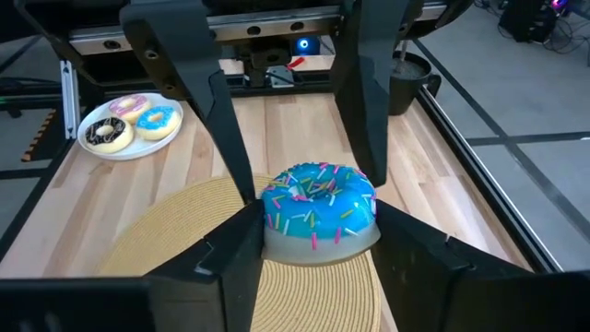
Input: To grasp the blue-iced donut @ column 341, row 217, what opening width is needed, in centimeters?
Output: ~3.4 cm.
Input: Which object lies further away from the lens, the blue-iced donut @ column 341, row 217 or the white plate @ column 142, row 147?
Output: The white plate.
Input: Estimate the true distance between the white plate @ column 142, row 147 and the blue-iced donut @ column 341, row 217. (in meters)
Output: ~0.554 m.
